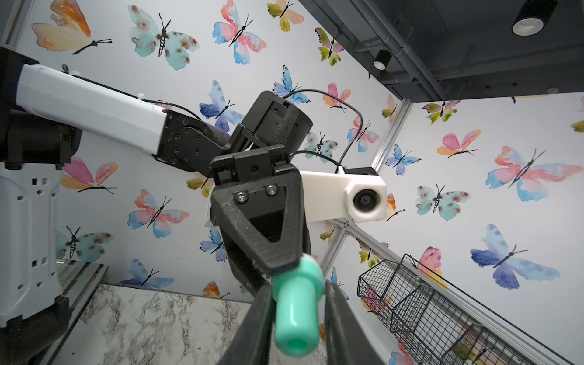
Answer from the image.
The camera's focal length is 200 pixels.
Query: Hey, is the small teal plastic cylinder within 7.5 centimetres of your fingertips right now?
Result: yes
